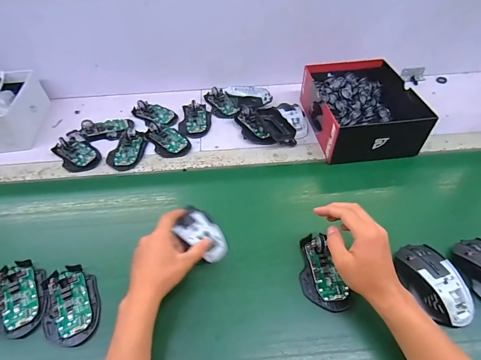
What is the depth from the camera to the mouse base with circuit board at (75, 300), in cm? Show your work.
Opposite edges: (71, 265), (71, 347)
True size across the view ≈ 11.7 cm
Size in pixels = 347 - 265 = 82 px
Focal length ≈ 290 px
Distance from the camera = focal length * true size / size in pixels = 290 * 11.7 / 82 = 41.4 cm
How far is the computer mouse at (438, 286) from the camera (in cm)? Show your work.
Opposite edges: (403, 246), (469, 324)
True size across the view ≈ 14.1 cm
Size in pixels = sqrt((469 - 403)^2 + (324 - 246)^2) = 102 px
Distance from the camera = focal length * true size / size in pixels = 290 * 14.1 / 102 = 40.1 cm
